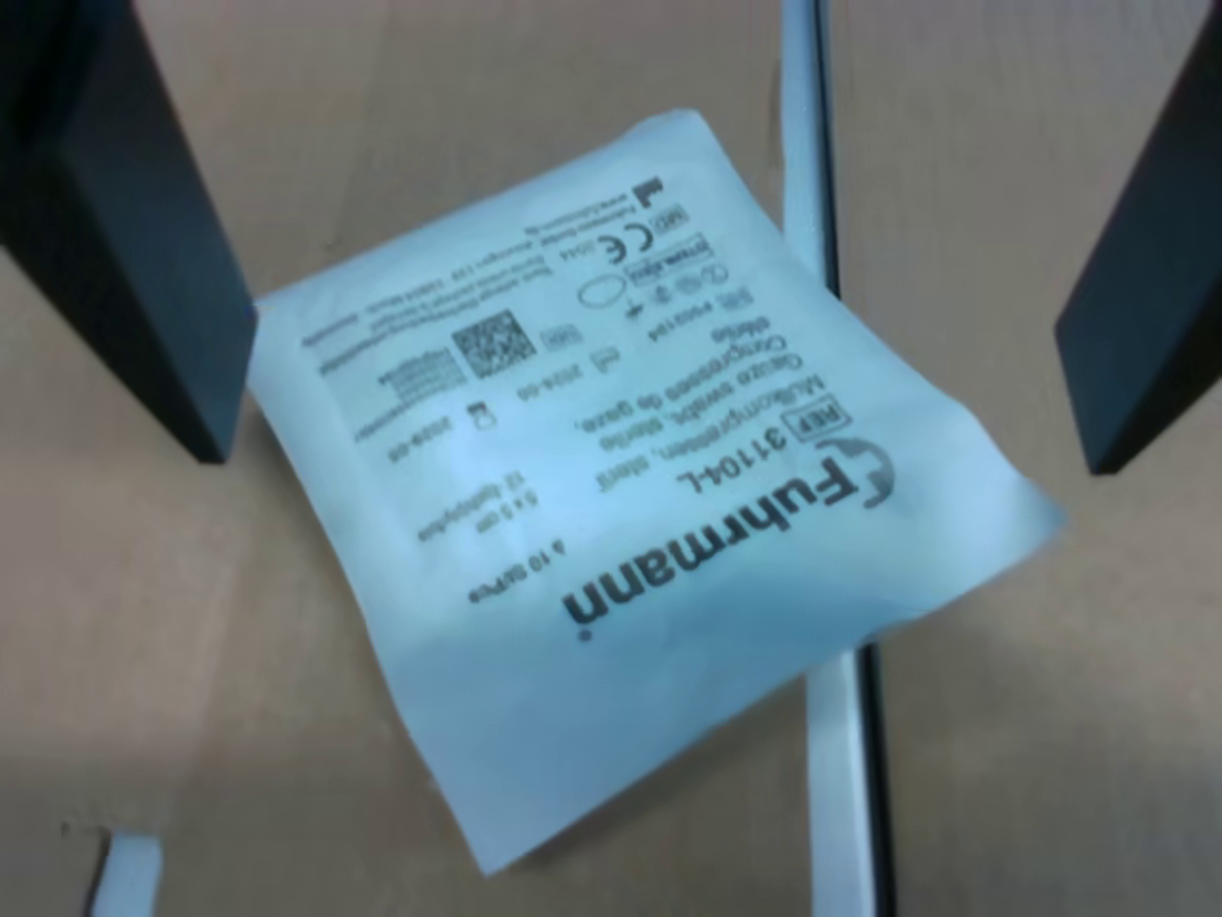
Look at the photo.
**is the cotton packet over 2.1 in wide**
yes

